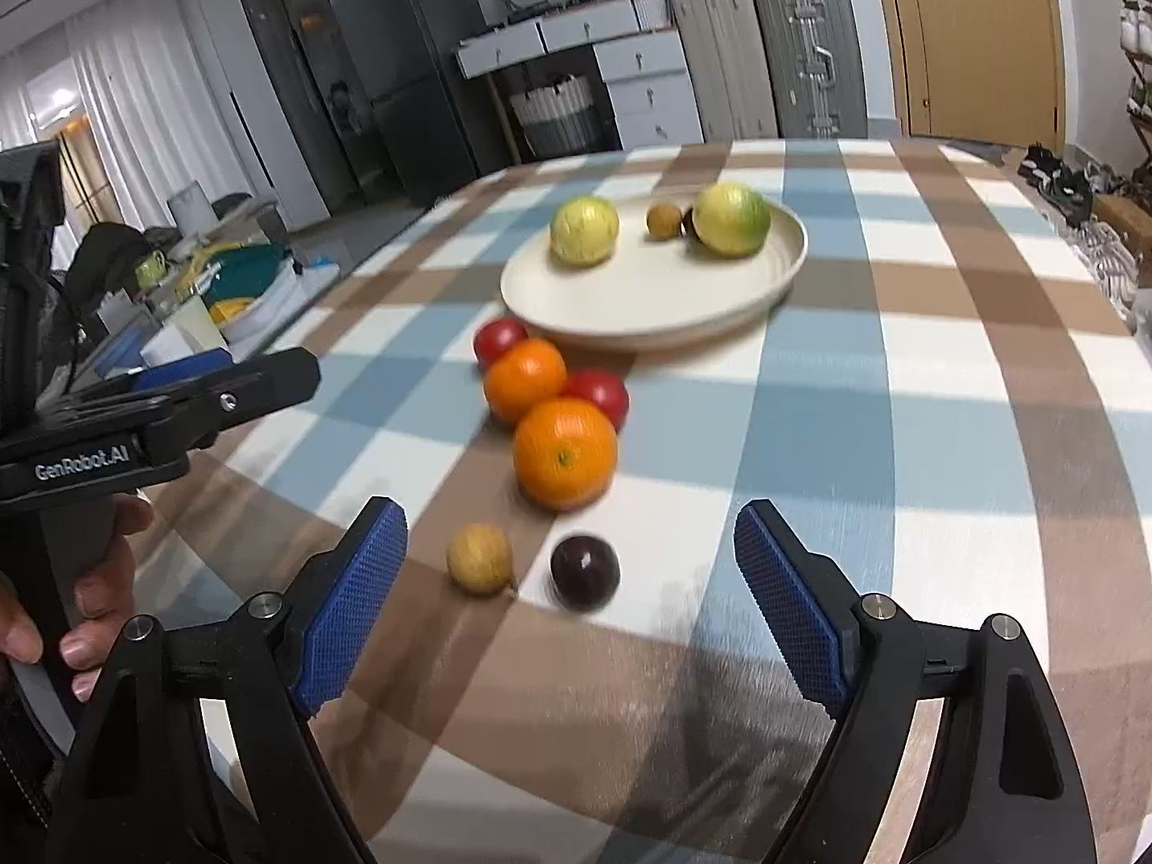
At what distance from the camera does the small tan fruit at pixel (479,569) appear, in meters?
0.163 m
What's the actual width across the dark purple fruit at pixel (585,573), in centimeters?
2.3 cm
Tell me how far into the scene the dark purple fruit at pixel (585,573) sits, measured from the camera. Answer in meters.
0.152 m
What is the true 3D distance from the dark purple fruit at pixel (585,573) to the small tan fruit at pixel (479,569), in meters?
0.039 m
